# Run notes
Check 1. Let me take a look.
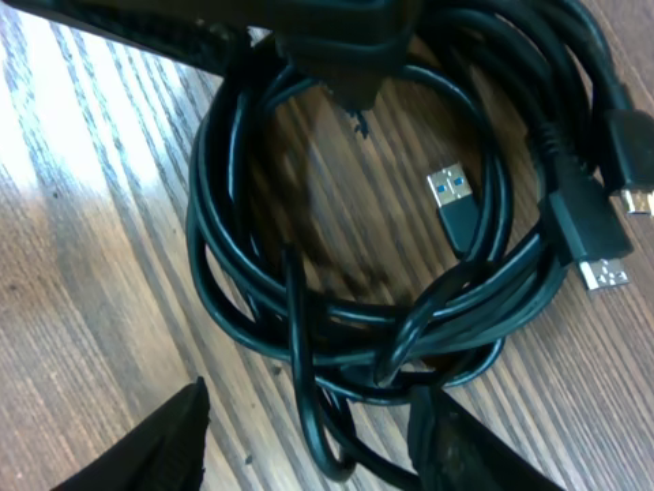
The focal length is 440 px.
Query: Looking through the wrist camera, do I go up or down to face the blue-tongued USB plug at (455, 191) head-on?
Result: Up.
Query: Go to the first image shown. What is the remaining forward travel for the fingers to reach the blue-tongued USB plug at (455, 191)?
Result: 3.1 inches.
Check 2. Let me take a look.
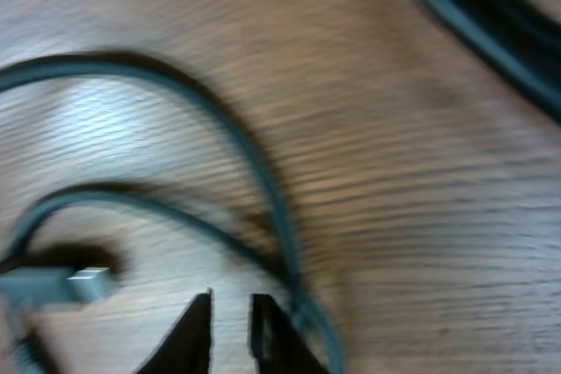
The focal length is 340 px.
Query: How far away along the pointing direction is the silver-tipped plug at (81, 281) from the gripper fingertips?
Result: 0.5 inches.
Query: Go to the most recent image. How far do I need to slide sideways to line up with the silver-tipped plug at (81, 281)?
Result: 1.9 inches left.
